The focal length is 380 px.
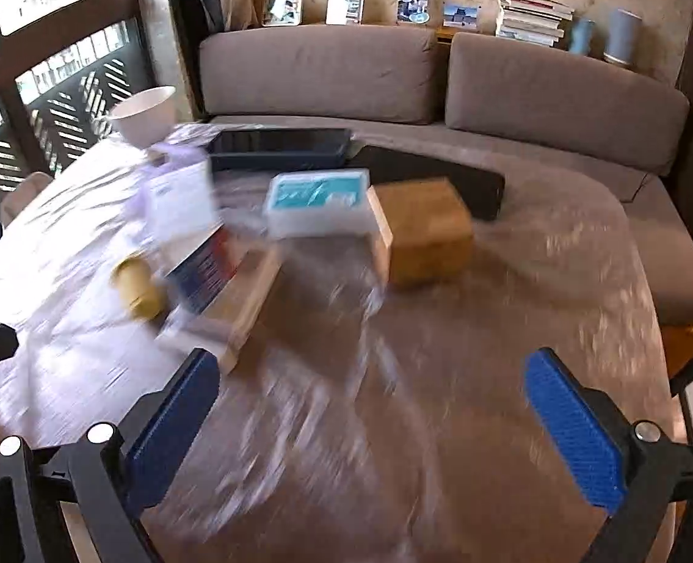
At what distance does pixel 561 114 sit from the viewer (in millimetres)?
1054

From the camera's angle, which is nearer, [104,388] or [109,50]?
[104,388]

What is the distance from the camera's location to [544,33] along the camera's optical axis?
100.5cm

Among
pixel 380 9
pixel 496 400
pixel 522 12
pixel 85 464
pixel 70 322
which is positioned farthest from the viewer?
pixel 380 9

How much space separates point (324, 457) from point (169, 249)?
15.1cm

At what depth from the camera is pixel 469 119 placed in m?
1.20

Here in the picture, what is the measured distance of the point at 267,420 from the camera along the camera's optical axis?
7.90 inches

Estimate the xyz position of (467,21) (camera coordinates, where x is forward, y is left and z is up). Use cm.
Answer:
(112.7, -44.7, 98.6)

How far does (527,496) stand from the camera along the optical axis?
15.8 cm

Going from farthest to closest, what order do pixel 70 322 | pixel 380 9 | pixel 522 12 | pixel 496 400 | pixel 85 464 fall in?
pixel 380 9
pixel 522 12
pixel 70 322
pixel 496 400
pixel 85 464

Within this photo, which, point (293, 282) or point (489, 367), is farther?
point (293, 282)

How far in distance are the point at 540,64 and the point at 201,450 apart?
1337 mm

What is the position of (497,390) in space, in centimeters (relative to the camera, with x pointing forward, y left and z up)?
(20.0, -8.6, -6.5)

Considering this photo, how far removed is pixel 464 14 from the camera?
1.11 m

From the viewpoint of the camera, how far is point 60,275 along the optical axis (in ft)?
0.93

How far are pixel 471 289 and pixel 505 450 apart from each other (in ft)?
0.37

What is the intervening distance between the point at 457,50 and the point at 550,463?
127.2 cm

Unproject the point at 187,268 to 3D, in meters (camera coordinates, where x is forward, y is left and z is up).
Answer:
(0.216, 0.098, 0.006)

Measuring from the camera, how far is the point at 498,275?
0.842ft

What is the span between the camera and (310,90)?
1268mm

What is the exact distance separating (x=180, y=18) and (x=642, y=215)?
1.85 meters

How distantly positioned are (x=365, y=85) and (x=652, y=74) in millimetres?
1256

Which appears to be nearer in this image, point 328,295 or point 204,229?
point 204,229
